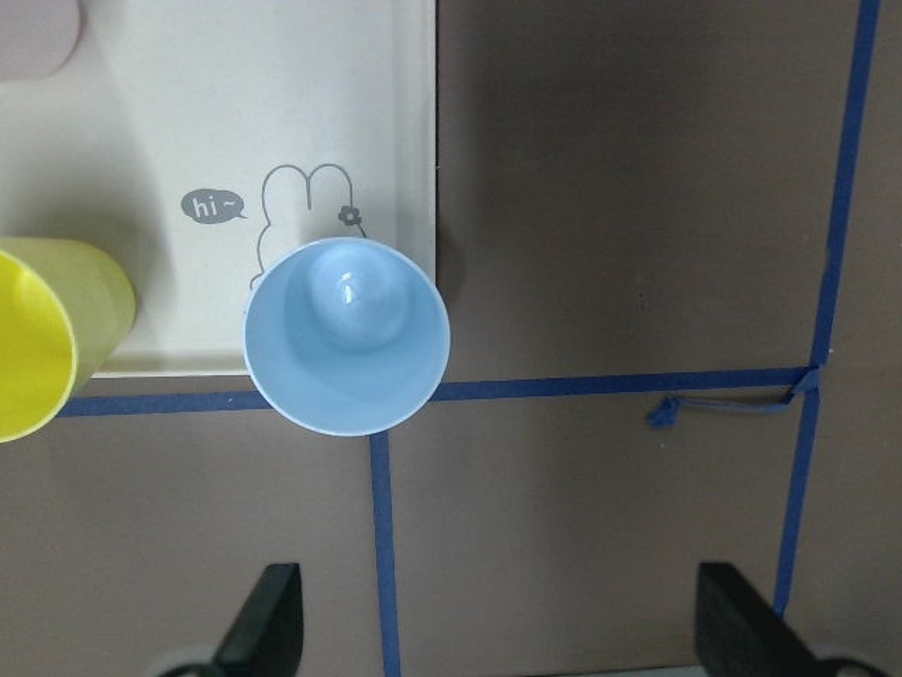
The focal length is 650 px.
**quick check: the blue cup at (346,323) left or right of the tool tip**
left

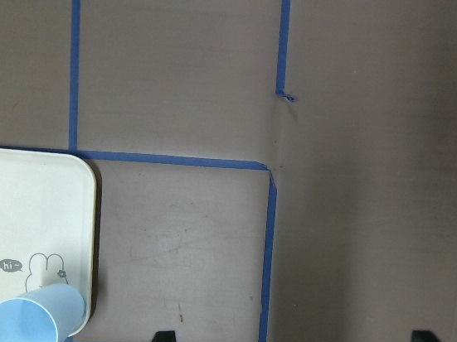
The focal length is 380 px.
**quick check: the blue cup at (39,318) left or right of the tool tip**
left

